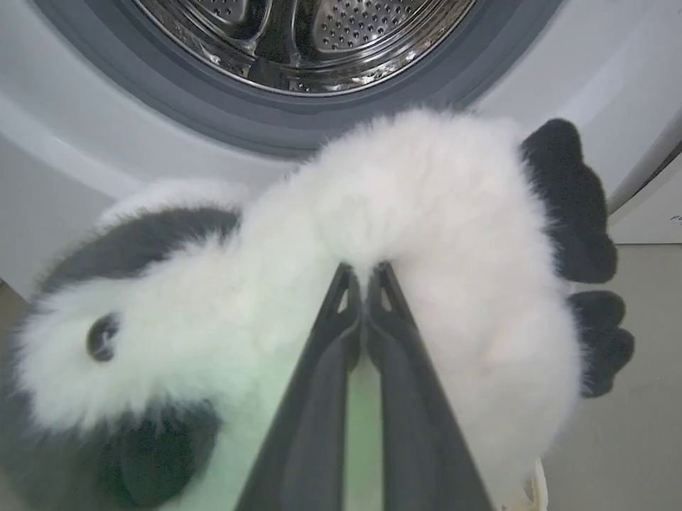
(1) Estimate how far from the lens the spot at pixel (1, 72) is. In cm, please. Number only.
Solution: 23.2
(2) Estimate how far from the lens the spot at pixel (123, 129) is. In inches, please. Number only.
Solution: 10.7
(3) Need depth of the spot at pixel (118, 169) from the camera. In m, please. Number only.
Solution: 0.293
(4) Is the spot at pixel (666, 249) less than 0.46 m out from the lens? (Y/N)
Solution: N
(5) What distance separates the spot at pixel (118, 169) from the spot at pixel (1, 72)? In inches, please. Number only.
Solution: 3.6
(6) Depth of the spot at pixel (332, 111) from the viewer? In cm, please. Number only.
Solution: 31.8
